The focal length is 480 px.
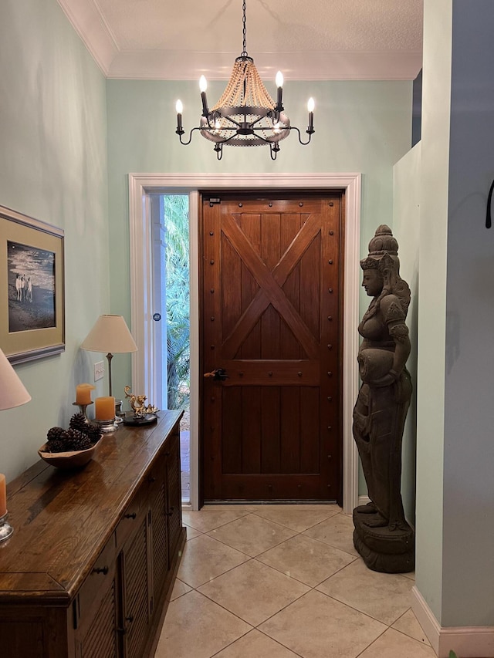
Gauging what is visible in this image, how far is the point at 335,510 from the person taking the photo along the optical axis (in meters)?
3.32

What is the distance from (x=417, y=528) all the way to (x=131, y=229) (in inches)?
94.9

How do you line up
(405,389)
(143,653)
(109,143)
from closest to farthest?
(143,653) → (405,389) → (109,143)

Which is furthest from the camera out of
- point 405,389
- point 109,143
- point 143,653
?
point 109,143

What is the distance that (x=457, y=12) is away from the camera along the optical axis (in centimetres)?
184

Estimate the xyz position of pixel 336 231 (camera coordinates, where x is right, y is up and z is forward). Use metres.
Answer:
(0.62, 0.67, 3.29)

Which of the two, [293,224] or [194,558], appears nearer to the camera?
[194,558]

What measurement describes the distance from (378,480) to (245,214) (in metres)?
1.90

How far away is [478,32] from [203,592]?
2738 mm

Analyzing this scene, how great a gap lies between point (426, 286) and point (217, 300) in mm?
1556

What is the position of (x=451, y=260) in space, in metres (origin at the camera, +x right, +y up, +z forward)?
(0.81, 0.27, 1.90)

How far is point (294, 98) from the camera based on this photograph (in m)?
3.13

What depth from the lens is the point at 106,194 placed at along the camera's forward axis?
10.2ft

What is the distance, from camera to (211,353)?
11.0 ft

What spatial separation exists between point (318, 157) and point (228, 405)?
5.86 feet

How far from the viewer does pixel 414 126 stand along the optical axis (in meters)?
3.12

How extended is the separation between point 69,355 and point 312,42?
7.68 feet

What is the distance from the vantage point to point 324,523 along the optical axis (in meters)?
3.13

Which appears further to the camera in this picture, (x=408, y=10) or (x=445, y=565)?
(x=408, y=10)

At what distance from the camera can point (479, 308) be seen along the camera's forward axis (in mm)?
1911

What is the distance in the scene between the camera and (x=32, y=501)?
60.2 inches

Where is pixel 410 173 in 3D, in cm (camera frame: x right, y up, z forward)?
(96, 91, 282)

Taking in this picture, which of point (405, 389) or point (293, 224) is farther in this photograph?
point (293, 224)
